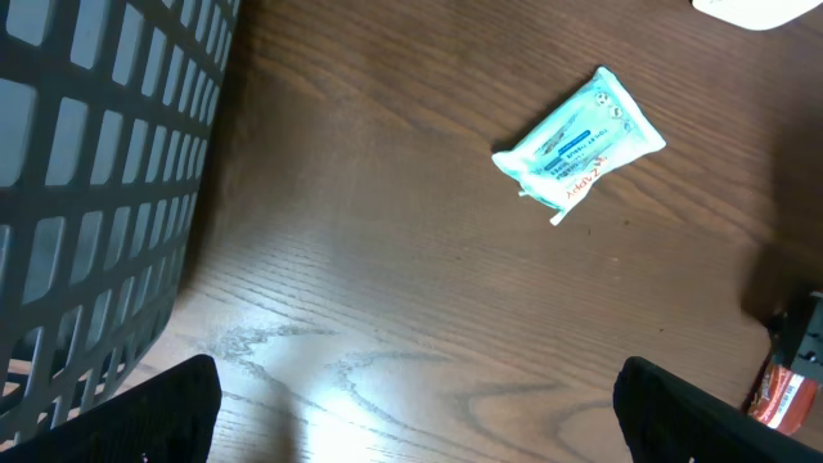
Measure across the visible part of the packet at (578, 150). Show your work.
Actual span ≈ 12.0 cm
Endpoints: (524, 195), (635, 103)
Apparent span = √((635 − 524)² + (195 − 103)²) = 144 px
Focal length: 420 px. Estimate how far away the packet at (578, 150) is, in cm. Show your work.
Distance = focal length × actual span / apparent span = 420 × 12.0 / 144 = 35.0 cm
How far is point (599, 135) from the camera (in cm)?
34.1
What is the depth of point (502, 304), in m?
0.379
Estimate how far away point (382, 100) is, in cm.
33.9
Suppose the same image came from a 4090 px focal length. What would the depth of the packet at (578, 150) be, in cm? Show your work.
Distance = focal length × actual span / apparent span = 4090 × 12.0 / 144 = 340.8 cm
